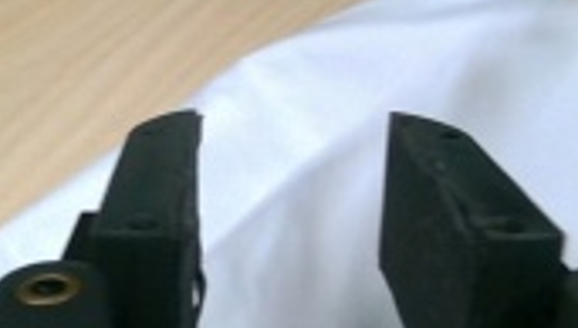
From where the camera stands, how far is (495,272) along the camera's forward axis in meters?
0.076

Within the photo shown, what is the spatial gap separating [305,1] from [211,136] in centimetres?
10.1

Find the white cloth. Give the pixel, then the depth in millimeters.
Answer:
(528, 123), 330 millimeters

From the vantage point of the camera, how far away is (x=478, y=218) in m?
0.079

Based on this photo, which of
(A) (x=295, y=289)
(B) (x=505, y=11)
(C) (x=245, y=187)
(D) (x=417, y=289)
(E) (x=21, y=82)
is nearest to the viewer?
(D) (x=417, y=289)

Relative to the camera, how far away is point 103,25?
345 millimetres

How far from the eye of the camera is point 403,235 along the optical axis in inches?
3.83

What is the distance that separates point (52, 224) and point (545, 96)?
0.732 ft

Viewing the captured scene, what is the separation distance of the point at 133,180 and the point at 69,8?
0.291 m

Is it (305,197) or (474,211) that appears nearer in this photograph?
(474,211)

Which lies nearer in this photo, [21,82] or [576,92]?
[21,82]

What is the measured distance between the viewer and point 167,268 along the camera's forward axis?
74 mm

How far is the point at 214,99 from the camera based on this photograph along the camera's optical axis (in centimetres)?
31.9

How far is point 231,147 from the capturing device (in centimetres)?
30.3

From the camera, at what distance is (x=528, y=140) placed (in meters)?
0.324

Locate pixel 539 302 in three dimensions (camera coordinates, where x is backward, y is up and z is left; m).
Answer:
(-0.078, -0.014, -0.025)

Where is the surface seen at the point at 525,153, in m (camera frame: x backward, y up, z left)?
(-0.319, 0.005, -0.099)

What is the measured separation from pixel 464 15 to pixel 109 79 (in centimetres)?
17.7
